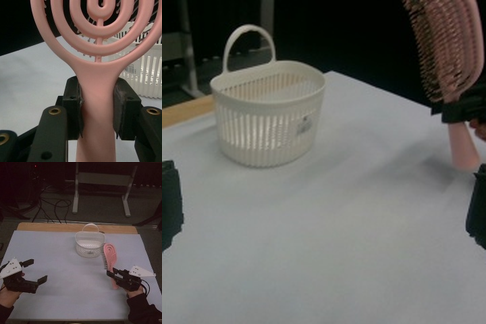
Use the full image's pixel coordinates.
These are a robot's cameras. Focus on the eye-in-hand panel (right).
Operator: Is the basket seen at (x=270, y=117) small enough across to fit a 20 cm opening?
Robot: yep
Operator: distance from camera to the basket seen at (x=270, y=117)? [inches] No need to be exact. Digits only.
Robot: 14
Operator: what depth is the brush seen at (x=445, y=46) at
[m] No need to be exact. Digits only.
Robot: 0.28
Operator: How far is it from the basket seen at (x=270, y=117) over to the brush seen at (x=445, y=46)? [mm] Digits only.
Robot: 194
